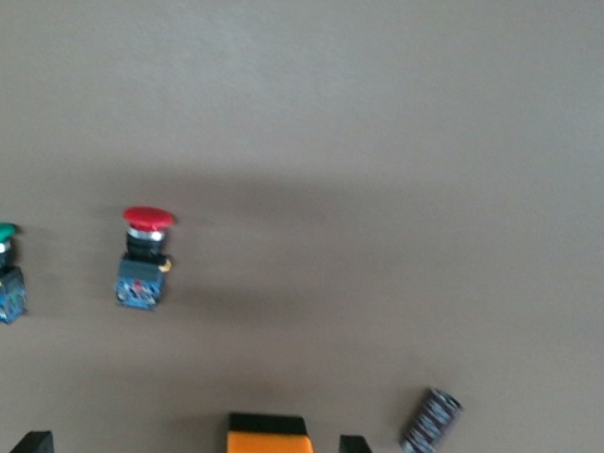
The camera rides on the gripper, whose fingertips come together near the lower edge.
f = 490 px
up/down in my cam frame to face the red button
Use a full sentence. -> As shown by the wrist cam, the gripper reaches the red button in aim by moving up.
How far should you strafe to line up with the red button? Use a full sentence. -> The left/right gap between the gripper fingers and the red button measures 2.2 inches left.
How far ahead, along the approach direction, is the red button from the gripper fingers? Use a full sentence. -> The remaining forward travel before the fingers are even with the red button is 8.7 inches.
